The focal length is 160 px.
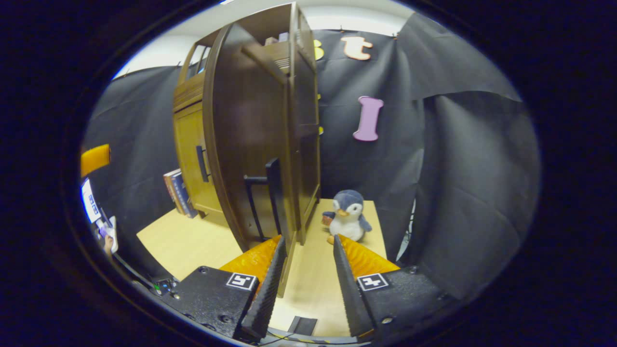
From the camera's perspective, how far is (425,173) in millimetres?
695

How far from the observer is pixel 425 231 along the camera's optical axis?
608mm

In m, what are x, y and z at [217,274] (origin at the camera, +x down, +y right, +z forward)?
(0.065, -0.055, 0.060)

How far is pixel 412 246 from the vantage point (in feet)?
2.33

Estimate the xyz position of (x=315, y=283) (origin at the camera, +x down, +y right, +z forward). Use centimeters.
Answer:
(35.0, 1.5, 34.7)

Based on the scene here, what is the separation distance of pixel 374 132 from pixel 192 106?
0.92 m

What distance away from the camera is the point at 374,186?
0.93m

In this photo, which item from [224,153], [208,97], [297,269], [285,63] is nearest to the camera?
[208,97]

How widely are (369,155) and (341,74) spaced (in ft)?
1.98

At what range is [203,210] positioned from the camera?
1.846 feet

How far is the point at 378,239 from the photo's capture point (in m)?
0.51

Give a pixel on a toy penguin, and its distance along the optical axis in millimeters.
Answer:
[346, 216], 462 millimeters

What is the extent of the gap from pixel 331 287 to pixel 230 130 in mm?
475

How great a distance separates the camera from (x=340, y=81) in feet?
2.41

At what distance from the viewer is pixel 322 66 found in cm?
70.5

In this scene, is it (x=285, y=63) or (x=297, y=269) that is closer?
(x=285, y=63)

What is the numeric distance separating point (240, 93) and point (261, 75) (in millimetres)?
81

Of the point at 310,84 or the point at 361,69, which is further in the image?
the point at 361,69
